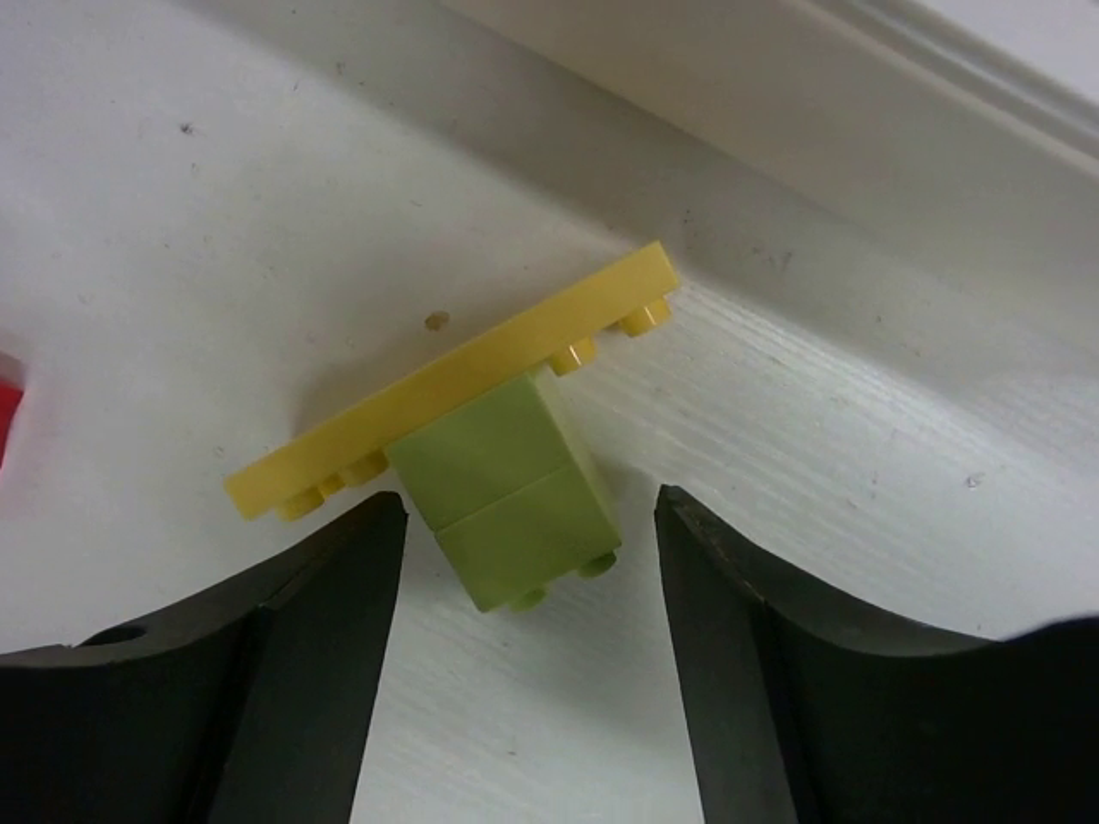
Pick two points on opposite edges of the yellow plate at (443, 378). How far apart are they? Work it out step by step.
Actual size ~ 9.4 cm
Opposite edges: (237, 507), (673, 273)
Size in pixels = sqrt((673 - 237)**2 + (507 - 273)**2) = 495 px
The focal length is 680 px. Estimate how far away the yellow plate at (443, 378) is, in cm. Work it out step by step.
Depth = focal length * actual size / size in pixels = 680 * 9.4 / 495 = 12.9 cm
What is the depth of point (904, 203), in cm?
13.4
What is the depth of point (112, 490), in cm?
16.5
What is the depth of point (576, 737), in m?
0.171
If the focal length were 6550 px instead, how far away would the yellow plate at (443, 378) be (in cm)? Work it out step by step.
Depth = focal length * actual size / size in pixels = 6550 * 9.4 / 495 = 124.4 cm
